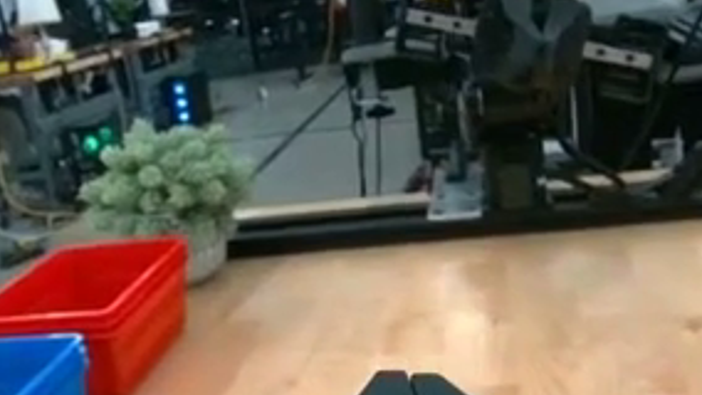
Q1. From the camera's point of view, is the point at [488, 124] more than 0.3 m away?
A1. Yes.

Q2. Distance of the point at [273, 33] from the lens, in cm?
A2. About 495.6 cm.

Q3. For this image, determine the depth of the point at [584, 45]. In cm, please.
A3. About 56.0 cm.

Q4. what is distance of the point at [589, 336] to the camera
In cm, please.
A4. About 53.1 cm from the camera.

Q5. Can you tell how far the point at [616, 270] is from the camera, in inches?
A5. 25.0 in or so.

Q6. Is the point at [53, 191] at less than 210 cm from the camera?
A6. No.

